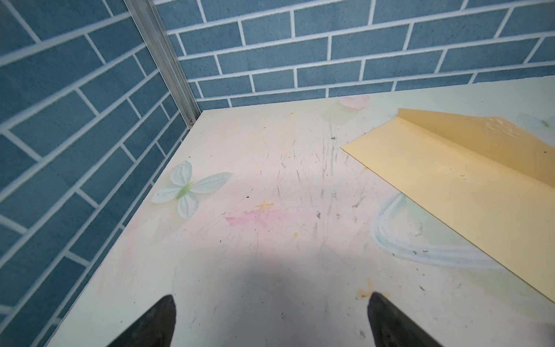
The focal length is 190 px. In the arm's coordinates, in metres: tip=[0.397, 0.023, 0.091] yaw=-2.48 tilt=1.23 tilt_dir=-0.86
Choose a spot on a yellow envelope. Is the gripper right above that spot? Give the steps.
Yellow envelope: at (473, 168)
Going straight down, the gripper lands at: (282, 336)
Gap right in the image ≈ 0.229 m
Gap up in the image ≈ 0.143 m
Image right, in the arm's axes = (cos(yaw), sin(yaw)) = (cos(-2.48), sin(-2.48)) = (-0.789, -0.614)
Image up, in the arm's axes = (-sin(yaw), cos(yaw)) = (0.614, -0.789)
Move = gap right × image right + gap up × image up = 0.229 × (-0.789, -0.614) + 0.143 × (0.614, -0.789) = (-0.093, -0.253) m
New position = tip + move = (0.397, 0.023) + (-0.093, -0.253) = (0.304, -0.230) m
Distance to move = √((-0.093)² + (-0.253)²) = 0.270 m
Lined up (within 0.02 m)? 0.270 ≥ 0.02, so no
